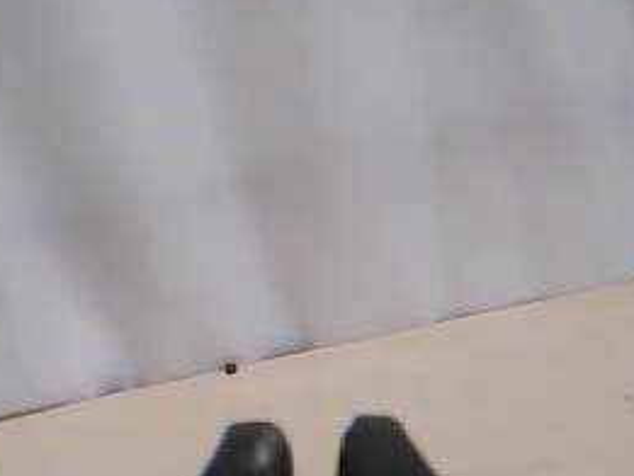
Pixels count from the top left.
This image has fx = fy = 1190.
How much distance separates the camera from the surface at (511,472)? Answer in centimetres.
~58.0 centimetres
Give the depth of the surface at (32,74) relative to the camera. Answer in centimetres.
~66.1 centimetres
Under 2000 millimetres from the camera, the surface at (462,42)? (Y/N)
Y
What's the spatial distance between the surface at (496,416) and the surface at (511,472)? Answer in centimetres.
~5.6 centimetres
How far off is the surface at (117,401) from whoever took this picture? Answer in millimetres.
~729 millimetres
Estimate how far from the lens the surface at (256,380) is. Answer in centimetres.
~72.2 centimetres
